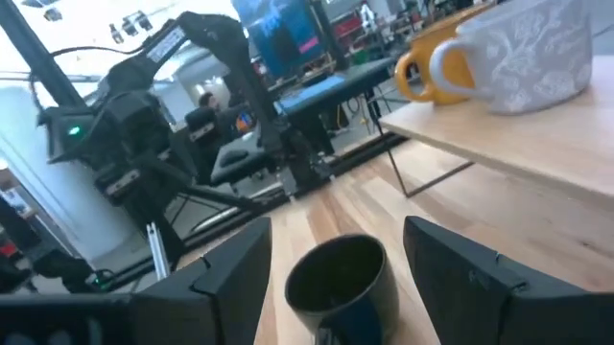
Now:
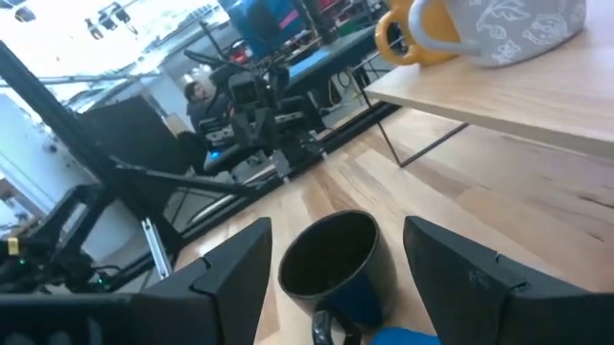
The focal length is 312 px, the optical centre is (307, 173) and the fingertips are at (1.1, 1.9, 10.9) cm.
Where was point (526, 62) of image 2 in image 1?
[535, 113]
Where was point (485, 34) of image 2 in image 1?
[499, 84]
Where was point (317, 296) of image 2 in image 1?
[321, 314]
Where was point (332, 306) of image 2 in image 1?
[335, 325]
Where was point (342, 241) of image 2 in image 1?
[348, 263]
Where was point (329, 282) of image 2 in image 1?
[333, 302]
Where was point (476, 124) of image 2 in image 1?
[481, 163]
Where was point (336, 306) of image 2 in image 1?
[339, 326]
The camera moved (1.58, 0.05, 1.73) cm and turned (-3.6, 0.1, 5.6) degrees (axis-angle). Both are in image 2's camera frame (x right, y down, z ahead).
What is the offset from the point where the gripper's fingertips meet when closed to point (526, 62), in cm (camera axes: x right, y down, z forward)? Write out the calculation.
In image 1: (535, 113)
Lens distortion: small
Corrected for the turn = (535, 113) rotated by (3.6, -0.1, -5.6) degrees = (530, 70)
Shift in y = 70 − 62 = 8 px, too small to triangulate
Depth ≈ 25.9 cm
Right of the camera ≈ 18.5 cm
Down from the camera ≈ -9.3 cm
Offset = (right, down, depth) − fingertips = (18.5, -9.3, 25.9) − (1.1, 1.9, 10.9) = (17.4, -11.2, 15.0) cm
Between the fingers? no
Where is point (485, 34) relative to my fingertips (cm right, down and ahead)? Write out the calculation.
In image 1: (499, 84)
Lens distortion: small, but there's too little parallax to triangulate reliably
Depth ≈ 26.4 cm
Right of the camera ≈ 15.3 cm
Down from the camera ≈ -11.9 cm
Offset = (right, down, depth) − fingertips = (15.3, -11.9, 26.4) − (1.1, 1.9, 10.9) = (14.2, -13.8, 15.5) cm
Between the fingers? no
